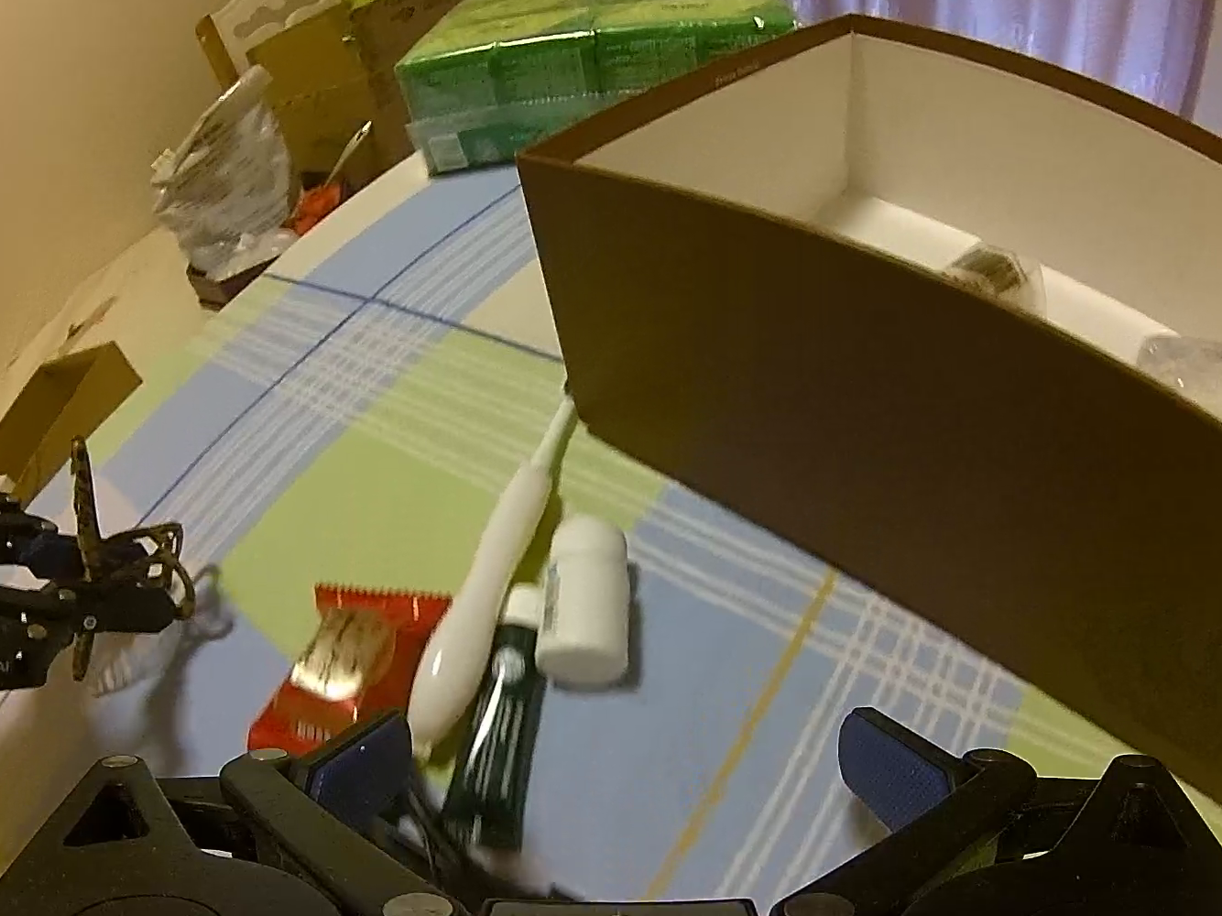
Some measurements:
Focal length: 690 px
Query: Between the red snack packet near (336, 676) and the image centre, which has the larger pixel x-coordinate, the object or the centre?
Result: The centre.
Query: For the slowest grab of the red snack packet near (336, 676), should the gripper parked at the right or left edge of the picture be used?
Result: Right.
